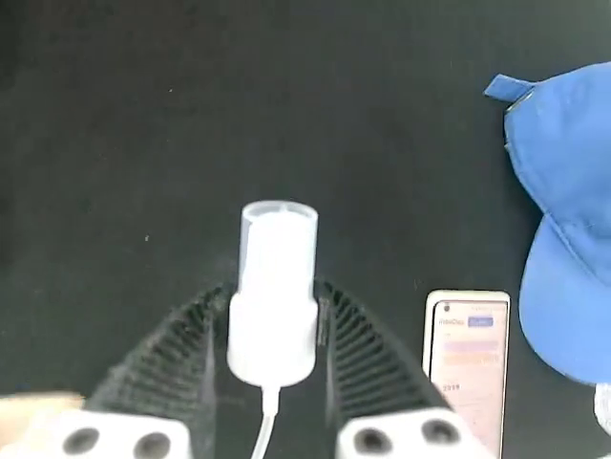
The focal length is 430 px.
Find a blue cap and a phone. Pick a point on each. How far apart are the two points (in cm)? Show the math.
Blue cap: at (564, 211), depth ≈ 33.5 cm
Phone: at (467, 364), depth ≈ 32.7 cm
Offset in the image plane ≈ 13.9 cm
Depth offset = 33.5 − 32.7 = 0.8 cm
Straight-line distance = √(offset in the image plane² + depth offset²) = √(13.9² + 0.8²) = 13.9 cm
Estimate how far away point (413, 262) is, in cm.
30.9
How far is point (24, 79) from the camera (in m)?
0.216
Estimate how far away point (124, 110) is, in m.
0.235
